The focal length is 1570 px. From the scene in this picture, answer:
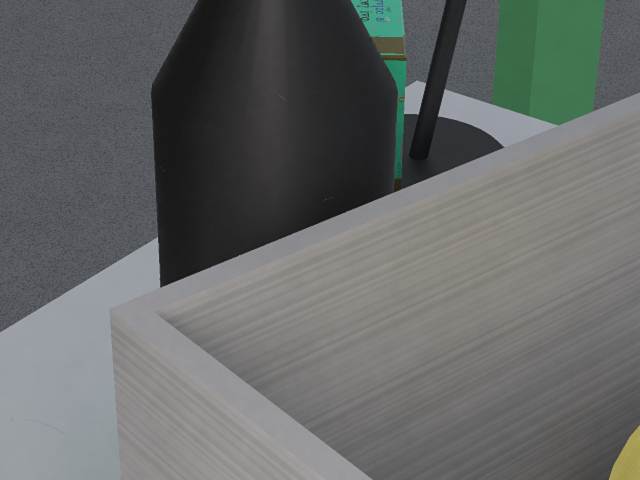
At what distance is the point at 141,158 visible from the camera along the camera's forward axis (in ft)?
8.433

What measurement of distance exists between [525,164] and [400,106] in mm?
88

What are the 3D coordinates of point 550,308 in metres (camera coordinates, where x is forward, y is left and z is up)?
(0.592, -0.087, -0.026)

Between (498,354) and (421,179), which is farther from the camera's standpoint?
(421,179)

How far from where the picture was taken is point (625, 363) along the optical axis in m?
0.645

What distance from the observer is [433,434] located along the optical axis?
22.70 inches

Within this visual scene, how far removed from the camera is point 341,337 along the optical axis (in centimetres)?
51.9

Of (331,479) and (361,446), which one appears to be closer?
(331,479)

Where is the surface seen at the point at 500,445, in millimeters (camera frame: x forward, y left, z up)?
(609, -70, -80)

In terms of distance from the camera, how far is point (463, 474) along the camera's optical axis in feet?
1.971

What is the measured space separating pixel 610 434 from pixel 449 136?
37.1 centimetres

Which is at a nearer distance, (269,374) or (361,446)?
(269,374)

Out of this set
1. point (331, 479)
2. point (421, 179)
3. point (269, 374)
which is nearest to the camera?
point (331, 479)

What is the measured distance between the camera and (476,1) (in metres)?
3.158

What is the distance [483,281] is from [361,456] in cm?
7.5

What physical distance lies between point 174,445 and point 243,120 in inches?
4.81

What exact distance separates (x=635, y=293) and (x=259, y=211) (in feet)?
0.574

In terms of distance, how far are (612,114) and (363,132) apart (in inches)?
3.90

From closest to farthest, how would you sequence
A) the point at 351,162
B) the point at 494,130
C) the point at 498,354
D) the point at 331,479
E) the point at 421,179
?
the point at 331,479, the point at 351,162, the point at 498,354, the point at 421,179, the point at 494,130

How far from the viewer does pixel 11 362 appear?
0.814 m

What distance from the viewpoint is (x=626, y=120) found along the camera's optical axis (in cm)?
57.4

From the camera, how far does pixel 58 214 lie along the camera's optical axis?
2411 millimetres

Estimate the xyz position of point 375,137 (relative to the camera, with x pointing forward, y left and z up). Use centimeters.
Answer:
(54.3, -1.9, 3.5)
